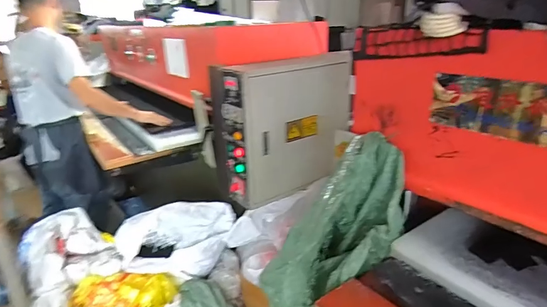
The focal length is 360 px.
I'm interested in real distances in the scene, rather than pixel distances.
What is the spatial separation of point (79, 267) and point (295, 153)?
85.2cm

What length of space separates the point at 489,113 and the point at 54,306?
4.218 feet

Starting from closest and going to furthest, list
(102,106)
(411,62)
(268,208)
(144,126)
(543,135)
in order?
(543,135) → (411,62) → (268,208) → (102,106) → (144,126)

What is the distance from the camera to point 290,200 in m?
1.369

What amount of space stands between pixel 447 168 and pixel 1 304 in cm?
130.6

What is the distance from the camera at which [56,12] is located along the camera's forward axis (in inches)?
62.16

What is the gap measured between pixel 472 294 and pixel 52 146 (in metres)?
1.675

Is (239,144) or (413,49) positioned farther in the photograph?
(239,144)

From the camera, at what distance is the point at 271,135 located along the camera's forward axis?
1250 mm

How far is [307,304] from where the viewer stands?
2.289ft

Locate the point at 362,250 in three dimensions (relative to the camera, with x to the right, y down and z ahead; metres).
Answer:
(0.188, 0.204, 0.757)

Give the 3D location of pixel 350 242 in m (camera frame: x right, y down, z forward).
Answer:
(0.181, 0.209, 0.841)

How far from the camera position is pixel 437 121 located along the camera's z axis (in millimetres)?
733

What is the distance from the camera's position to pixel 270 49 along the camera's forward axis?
54.87 inches

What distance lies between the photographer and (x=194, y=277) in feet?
4.410

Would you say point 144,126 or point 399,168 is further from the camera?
point 144,126

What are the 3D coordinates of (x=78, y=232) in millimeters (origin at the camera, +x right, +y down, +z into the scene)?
(-717, 292, 1325)

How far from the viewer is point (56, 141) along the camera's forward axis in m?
1.595

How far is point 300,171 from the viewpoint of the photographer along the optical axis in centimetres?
138.1

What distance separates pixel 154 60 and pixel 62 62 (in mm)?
520

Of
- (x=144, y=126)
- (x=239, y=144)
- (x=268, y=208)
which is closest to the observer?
(x=239, y=144)

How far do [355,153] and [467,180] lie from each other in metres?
0.233

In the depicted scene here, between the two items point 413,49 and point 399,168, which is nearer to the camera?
point 413,49
